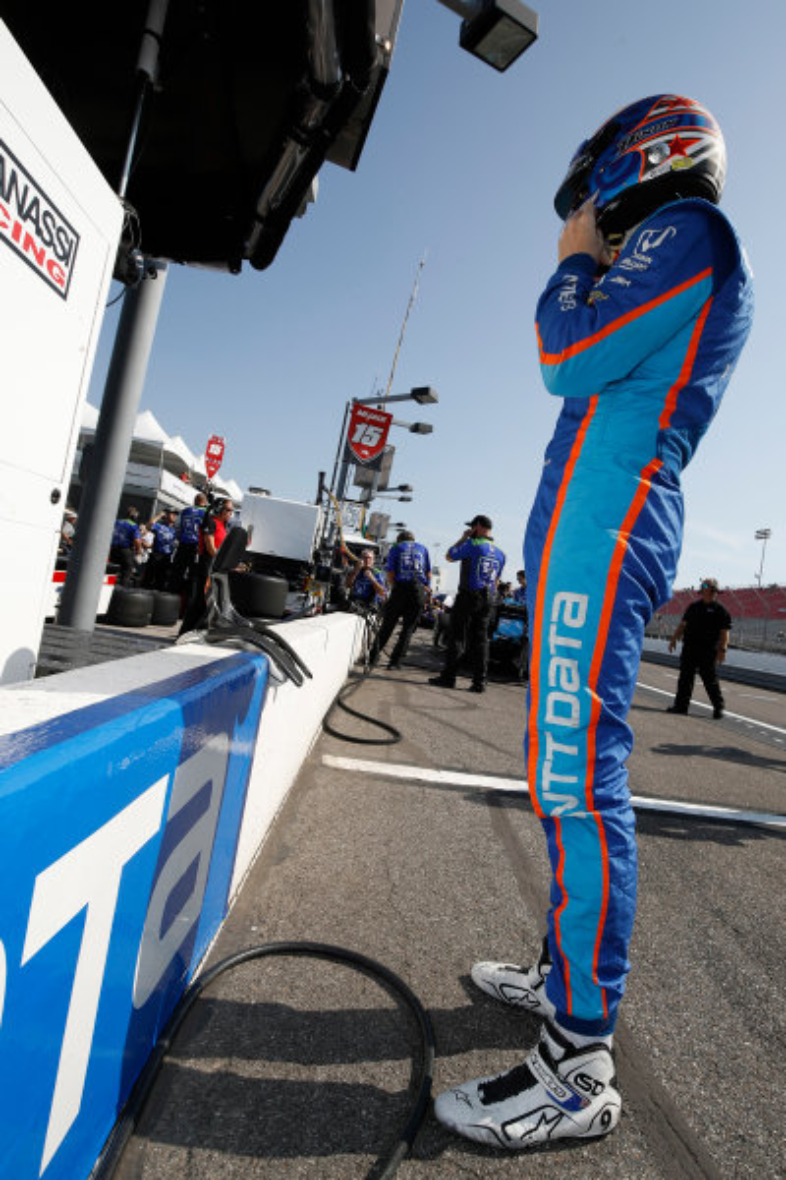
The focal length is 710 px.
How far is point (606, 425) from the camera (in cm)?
121.2
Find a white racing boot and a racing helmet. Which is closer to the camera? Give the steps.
White racing boot: at (539, 1096), depth: about 113.5 cm
Racing helmet: at (645, 162), depth: about 126.7 cm
Depths: 113.5 < 126.7
Answer: white racing boot
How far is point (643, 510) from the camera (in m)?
1.176
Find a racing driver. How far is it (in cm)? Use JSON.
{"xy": [610, 567], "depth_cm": 116.6}
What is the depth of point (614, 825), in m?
1.175
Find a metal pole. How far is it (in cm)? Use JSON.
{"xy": [112, 449], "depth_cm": 324.0}
